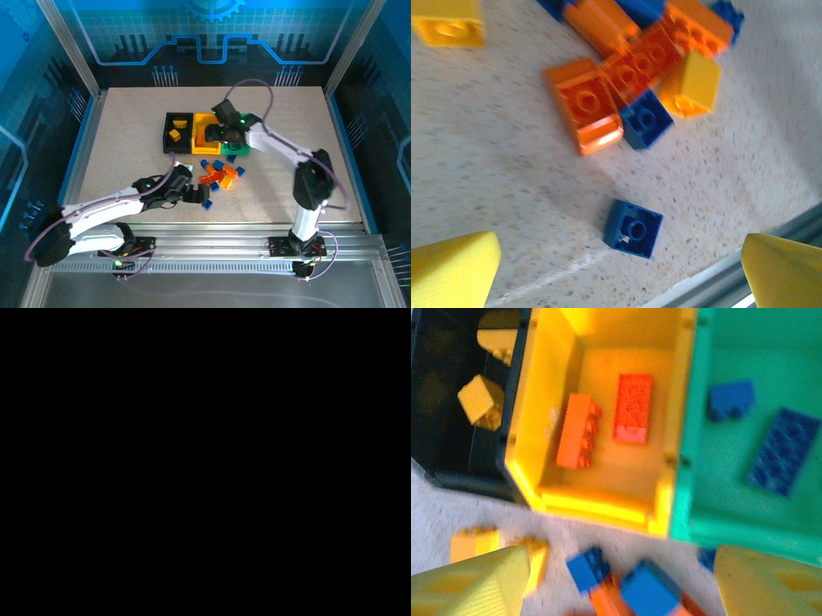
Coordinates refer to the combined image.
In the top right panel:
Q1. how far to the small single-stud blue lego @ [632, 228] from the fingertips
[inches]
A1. 3.3 inches

